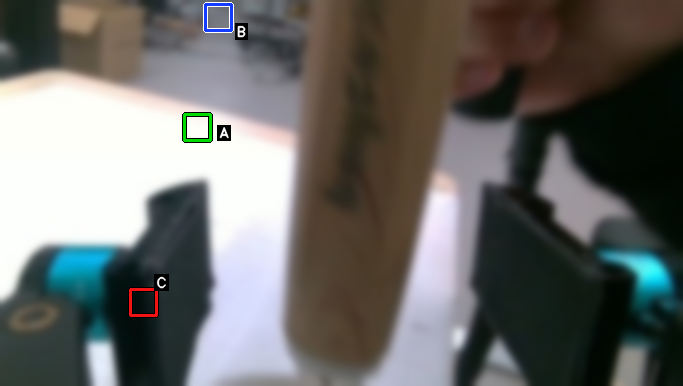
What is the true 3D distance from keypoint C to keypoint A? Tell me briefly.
Taking depth into account, keypoint C and keypoint A are 20.8 inches apart.
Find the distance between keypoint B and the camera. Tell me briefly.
Measured from the camera, keypoint B is 172.3 inches away.
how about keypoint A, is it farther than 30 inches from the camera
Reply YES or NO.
NO
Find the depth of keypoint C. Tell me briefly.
Keypoint C is at a depth of 2.8 inches.
